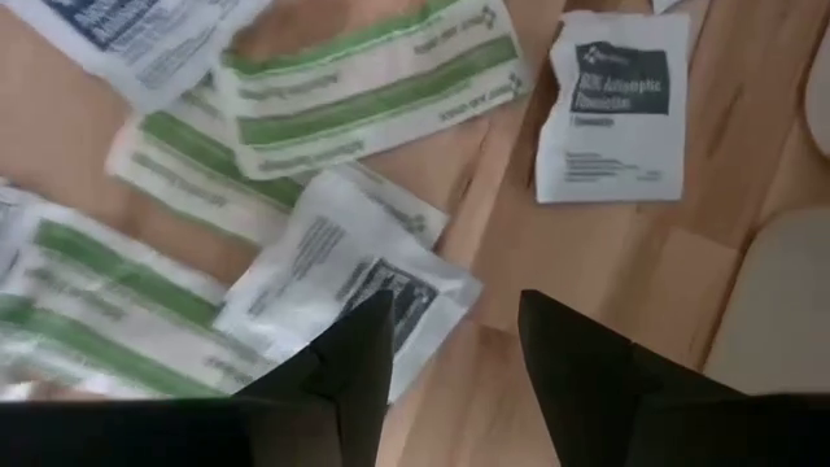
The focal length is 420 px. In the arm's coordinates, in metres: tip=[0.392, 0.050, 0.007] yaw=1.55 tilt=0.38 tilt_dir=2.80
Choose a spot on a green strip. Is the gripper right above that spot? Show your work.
Green strip: pixel (269, 130)
Spot straight below the gripper: (454, 297)
Offset right in the picture ≈ -0.050 m
Offset up in the picture ≈ 0.045 m
Picture right, in the arm's axes = (cos(yaw), sin(yaw)) = (cos(1.55), sin(1.55)) = (0.021, 1.000)
Picture up, in the arm's axes = (-sin(yaw), cos(yaw)) = (-1.000, 0.021)
Move = offset right × picture right + offset up × picture up = -0.050 × (0.021, 1.000) + 0.045 × (-1.000, 0.021) = (-0.046, -0.049) m
Target = tip + move = (0.392, 0.050) + (-0.046, -0.049) = (0.346, 0.001) m
Length of the move = √((-0.046)² + (-0.049)²) = 0.067 m
Lined up (within 0.02 m)? 0.067 ≥ 0.02, so no
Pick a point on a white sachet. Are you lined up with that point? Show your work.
White sachet: pixel (612, 140)
Spot straight below the gripper: (454, 297)
Offset right in the picture ≈ 0.048 m
Offset up in the picture ≈ 0.046 m
Picture right, in the arm's axes = (cos(yaw), sin(yaw)) = (cos(1.55), sin(1.55)) = (0.021, 1.000)
Picture up, in the arm's axes = (-sin(yaw), cos(yaw)) = (-1.000, 0.021)
Move = offset right × picture right + offset up × picture up = 0.048 × (0.021, 1.000) + 0.046 × (-1.000, 0.021) = (-0.045, 0.049) m
Target = tip + move = (0.392, 0.050) + (-0.045, 0.049) = (0.347, 0.099) m
Length of the move = √((-0.045)² + 0.049²) = 0.067 m
Lined up (within 0.02 m)? 0.067 ≥ 0.02, so no
